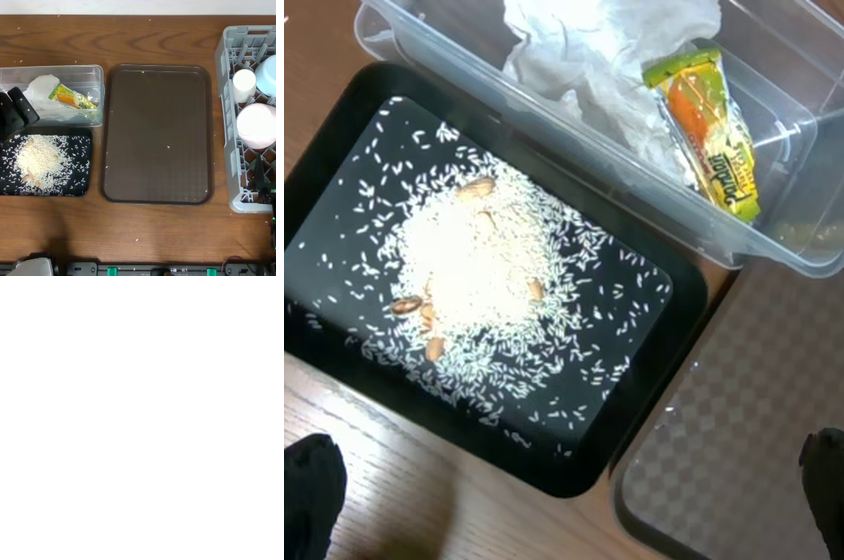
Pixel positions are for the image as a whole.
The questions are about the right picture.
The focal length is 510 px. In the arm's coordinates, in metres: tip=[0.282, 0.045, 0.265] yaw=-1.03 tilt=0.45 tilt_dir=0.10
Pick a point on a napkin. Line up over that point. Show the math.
Napkin: pixel (597, 47)
Spot straight below the gripper: (491, 307)
Error right in the image ~ 0.065 m
Error up in the image ~ 0.171 m
Image right, in the arm's axes = (cos(yaw), sin(yaw)) = (cos(-1.03), sin(-1.03)) = (0.515, -0.857)
Image up, in the arm's axes = (-sin(yaw), cos(yaw)) = (0.857, 0.515)
Move = error right * image right + error up * image up = 0.065 * (0.515, -0.857) + 0.171 * (0.857, 0.515) = (0.180, 0.032) m
New position = tip + move = (0.282, 0.045) + (0.180, 0.032) = (0.462, 0.077) m
Length of the move = sqrt(0.180**2 + 0.032**2) = 0.183 m
Already lined up (within 0.02 m)? 0.183 >= 0.02, so no
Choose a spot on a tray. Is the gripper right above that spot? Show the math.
Tray: pixel (317, 171)
Spot straight below the gripper: (491, 307)
Error right in the image ~ -0.114 m
Error up in the image ~ 0.090 m
Image right, in the arm's axes = (cos(yaw), sin(yaw)) = (cos(-1.03), sin(-1.03)) = (0.515, -0.857)
Image up, in the arm's axes = (-sin(yaw), cos(yaw)) = (0.857, 0.515)
Move = error right * image right + error up * image up = -0.114 * (0.515, -0.857) + 0.090 * (0.857, 0.515) = (0.018, 0.144) m
New position = tip + move = (0.282, 0.045) + (0.018, 0.144) = (0.300, 0.189) m
Length of the move = sqrt(0.018**2 + 0.144**2) = 0.145 m
Lined up (within 0.02 m)? 0.145 >= 0.02, so no
